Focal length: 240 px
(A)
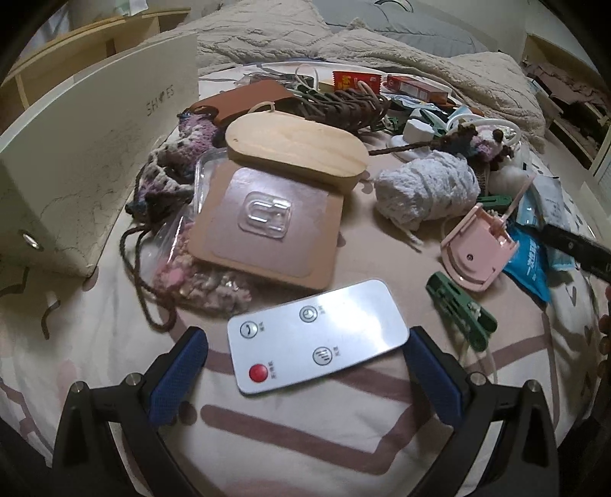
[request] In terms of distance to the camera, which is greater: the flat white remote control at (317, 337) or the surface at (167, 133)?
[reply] the surface at (167, 133)
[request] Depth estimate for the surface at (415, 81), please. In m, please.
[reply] about 0.259 m
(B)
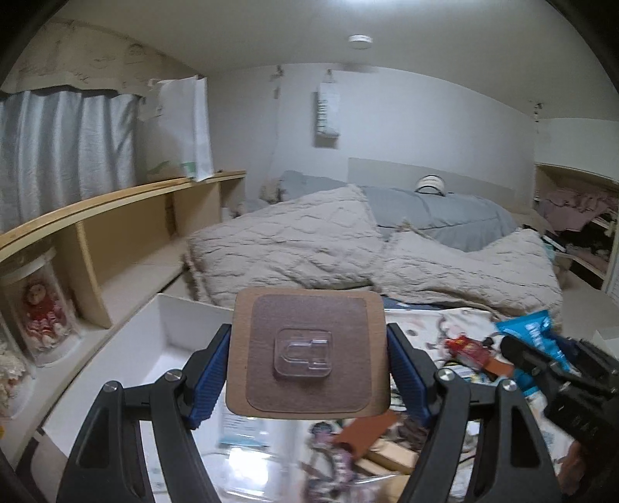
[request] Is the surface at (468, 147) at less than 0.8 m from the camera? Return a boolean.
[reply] false
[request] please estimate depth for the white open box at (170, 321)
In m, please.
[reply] about 0.359 m
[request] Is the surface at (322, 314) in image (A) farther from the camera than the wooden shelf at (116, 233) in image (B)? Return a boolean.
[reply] false
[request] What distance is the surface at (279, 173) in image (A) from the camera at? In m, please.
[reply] about 0.124 m
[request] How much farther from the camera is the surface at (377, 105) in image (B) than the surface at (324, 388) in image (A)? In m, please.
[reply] 0.912 m
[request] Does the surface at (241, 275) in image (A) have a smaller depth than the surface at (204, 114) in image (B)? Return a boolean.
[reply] true
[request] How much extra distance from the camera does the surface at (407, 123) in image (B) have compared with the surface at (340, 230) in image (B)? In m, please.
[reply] about 0.261 m
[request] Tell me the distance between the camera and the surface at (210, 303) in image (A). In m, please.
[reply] about 0.109 m
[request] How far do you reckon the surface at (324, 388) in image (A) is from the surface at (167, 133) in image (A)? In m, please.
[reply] about 0.278 m
